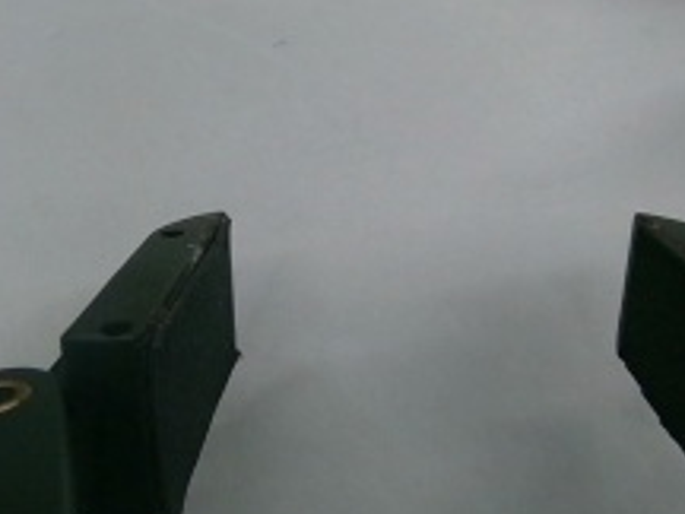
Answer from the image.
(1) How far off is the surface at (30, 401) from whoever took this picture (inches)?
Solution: 2.6
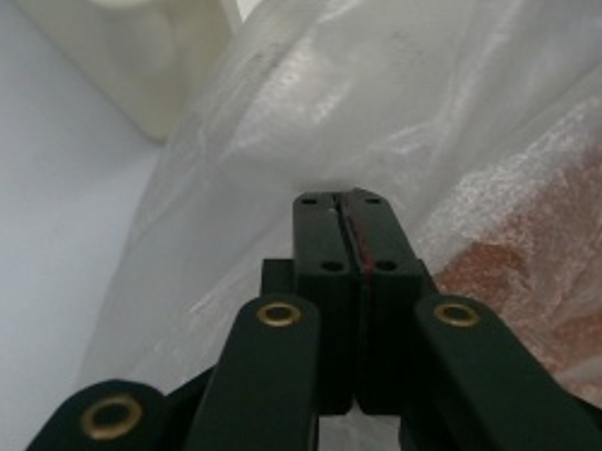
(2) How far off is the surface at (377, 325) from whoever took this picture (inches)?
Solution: 3.1
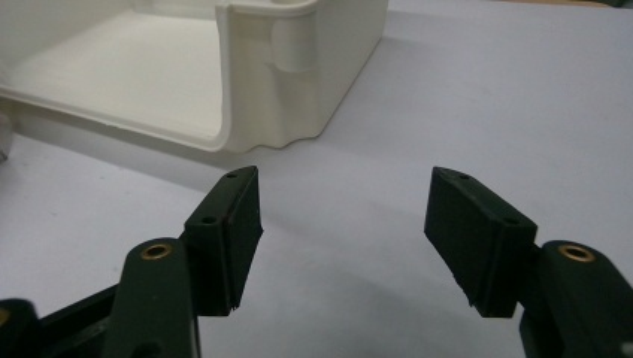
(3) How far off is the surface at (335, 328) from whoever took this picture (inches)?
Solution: 4.5
